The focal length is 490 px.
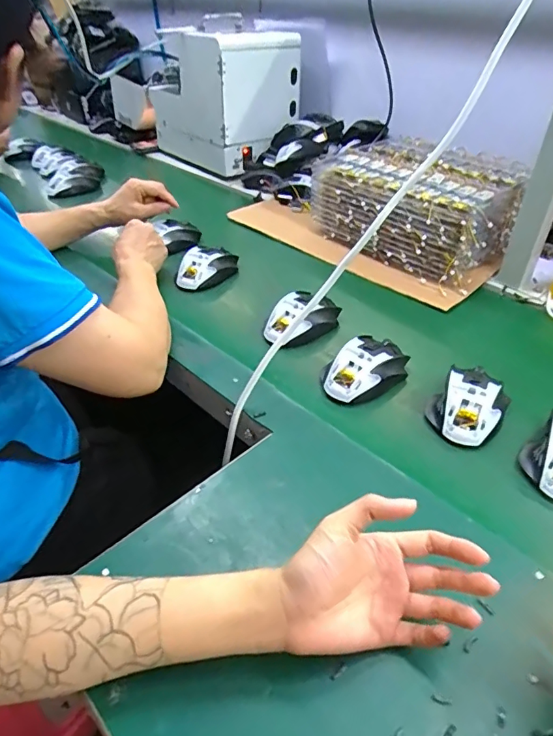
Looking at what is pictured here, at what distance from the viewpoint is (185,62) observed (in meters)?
1.015

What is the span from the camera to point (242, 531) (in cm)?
41.0

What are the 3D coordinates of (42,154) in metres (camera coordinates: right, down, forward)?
(-0.560, -0.511, 1.163)

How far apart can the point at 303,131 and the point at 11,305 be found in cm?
79.0

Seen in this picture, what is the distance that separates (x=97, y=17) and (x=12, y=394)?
1306 mm

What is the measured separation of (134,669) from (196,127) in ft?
3.407

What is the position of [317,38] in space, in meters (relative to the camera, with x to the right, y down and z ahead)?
(0.083, -0.670, 0.990)

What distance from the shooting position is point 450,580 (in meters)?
0.324

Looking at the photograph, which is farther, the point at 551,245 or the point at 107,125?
the point at 107,125

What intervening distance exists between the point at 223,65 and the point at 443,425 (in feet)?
2.636

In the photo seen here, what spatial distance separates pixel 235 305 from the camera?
2.464 feet

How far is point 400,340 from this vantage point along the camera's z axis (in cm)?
66.4

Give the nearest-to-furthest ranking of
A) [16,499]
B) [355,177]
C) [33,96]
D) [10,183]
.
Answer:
[16,499], [355,177], [10,183], [33,96]

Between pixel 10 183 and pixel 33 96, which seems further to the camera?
pixel 33 96

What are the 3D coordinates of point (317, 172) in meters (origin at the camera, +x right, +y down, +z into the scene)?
(0.070, -0.335, 0.832)

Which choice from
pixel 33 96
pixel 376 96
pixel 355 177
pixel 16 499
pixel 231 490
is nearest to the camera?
pixel 231 490

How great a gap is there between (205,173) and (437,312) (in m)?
0.668

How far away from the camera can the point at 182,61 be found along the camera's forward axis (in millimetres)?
1023

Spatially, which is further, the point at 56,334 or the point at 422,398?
the point at 422,398

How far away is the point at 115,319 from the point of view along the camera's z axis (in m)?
0.500

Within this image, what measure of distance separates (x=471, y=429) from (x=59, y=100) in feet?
5.021

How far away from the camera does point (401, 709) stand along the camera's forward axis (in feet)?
1.008

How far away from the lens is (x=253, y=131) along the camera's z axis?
1.041 m
